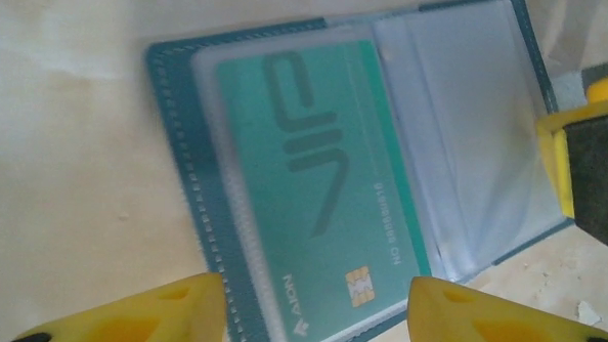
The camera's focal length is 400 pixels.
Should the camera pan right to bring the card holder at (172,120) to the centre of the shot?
no
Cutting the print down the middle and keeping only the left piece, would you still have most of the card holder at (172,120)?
yes
